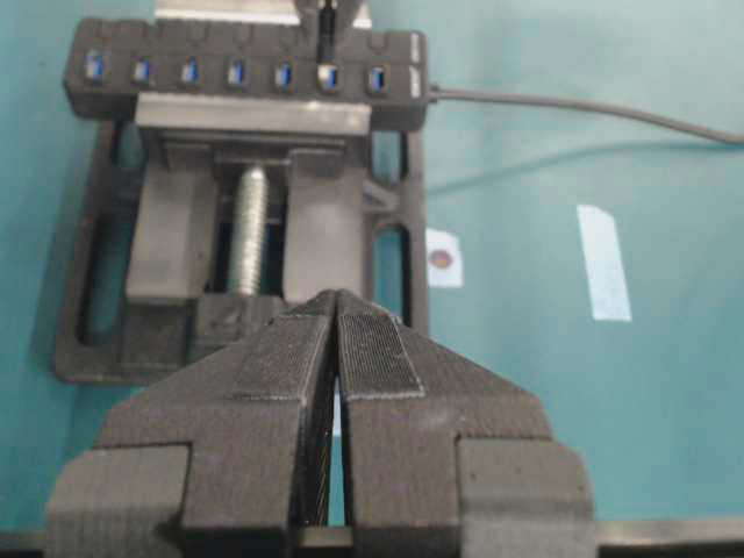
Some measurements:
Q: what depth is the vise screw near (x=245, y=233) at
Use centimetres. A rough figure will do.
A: The z-distance from the camera to the vise screw near (x=245, y=233) is 29 centimetres.
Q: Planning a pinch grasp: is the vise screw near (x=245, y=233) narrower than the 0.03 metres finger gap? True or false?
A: True
